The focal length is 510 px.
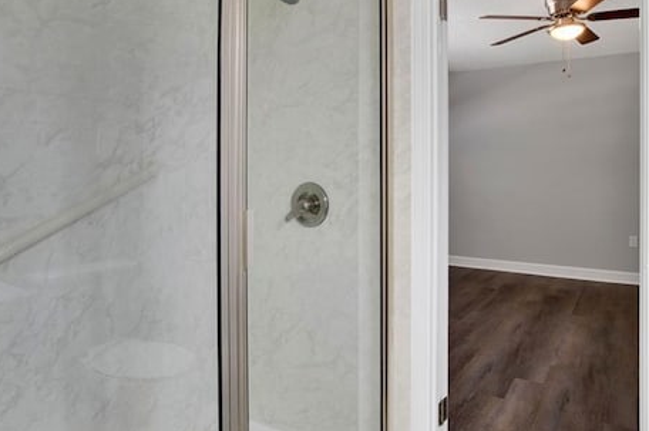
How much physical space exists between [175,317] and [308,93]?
948 millimetres

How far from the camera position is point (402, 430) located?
1.87 m

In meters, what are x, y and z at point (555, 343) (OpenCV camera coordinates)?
(1.55, 0.85, 3.60)

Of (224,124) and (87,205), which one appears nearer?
(224,124)

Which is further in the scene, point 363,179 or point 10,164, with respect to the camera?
point 363,179

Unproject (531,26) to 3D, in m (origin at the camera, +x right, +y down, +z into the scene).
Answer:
(1.64, -1.51, 4.07)

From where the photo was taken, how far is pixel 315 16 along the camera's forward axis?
160 cm

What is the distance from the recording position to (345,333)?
180cm

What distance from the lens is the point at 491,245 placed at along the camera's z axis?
238 inches

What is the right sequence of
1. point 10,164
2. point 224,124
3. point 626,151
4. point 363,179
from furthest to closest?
1. point 626,151
2. point 363,179
3. point 10,164
4. point 224,124

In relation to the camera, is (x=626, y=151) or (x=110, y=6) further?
(x=626, y=151)

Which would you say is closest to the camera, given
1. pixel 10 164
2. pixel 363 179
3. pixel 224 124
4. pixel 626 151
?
pixel 224 124

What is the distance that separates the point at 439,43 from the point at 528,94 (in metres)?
4.33

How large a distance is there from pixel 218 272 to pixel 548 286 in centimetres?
470

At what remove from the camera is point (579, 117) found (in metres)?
5.34

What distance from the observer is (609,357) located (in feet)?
11.0

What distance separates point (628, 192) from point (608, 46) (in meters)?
1.43

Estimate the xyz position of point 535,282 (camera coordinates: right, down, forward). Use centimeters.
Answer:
(215, 67, 541)

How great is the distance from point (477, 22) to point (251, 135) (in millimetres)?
3300

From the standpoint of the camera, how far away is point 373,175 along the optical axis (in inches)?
71.0

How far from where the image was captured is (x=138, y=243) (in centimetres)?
184

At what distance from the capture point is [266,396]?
149 cm

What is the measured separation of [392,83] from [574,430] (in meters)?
1.84
